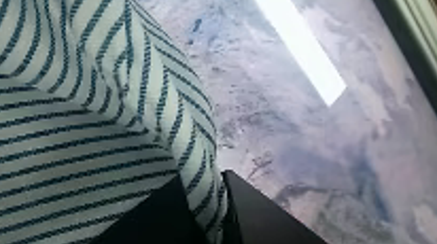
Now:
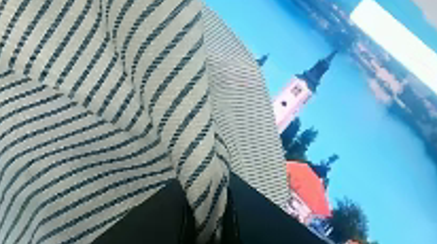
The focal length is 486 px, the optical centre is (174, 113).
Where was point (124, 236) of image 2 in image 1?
on the gripper
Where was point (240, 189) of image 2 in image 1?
on the gripper
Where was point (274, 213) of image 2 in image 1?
on the gripper
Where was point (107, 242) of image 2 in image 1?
on the gripper
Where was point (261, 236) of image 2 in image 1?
on the gripper
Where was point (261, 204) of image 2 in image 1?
on the gripper
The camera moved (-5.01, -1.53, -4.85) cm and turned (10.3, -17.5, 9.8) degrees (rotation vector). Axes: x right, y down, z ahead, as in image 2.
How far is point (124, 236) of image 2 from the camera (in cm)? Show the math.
Match in image 1: it moves with the camera, so can't triangulate
Estimated depth ≈ 11.4 cm
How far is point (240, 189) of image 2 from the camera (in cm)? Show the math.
Match in image 1: it moves with the camera, so can't triangulate
Estimated depth ≈ 15.5 cm
